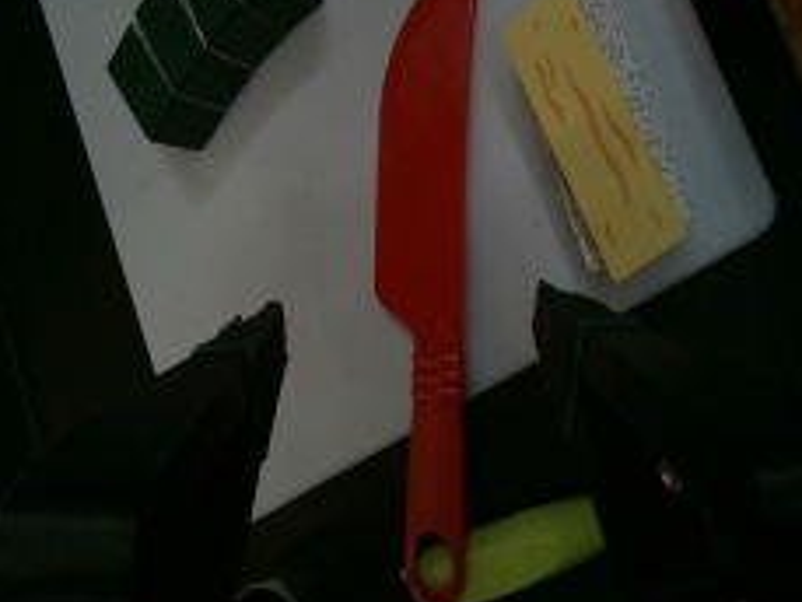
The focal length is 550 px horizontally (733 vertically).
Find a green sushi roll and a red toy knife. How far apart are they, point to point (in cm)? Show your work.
Green sushi roll: pixel (211, 26), depth ≈ 21.7 cm
Red toy knife: pixel (422, 246), depth ≈ 21.9 cm
Gap in the image plane ≈ 10.6 cm
Depth gap = 21.9 − 21.7 = 0.2 cm
Total distance = √(gap in the image plane² + depth gap²) = √(10.6² + 0.2²) = 10.6 cm
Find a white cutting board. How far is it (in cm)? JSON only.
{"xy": [320, 299], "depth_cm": 24.0}
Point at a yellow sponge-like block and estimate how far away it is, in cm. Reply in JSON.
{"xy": [600, 124], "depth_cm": 17.0}
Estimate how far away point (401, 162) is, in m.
0.222
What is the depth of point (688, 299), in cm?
18.7
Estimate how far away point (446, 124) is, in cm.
21.5
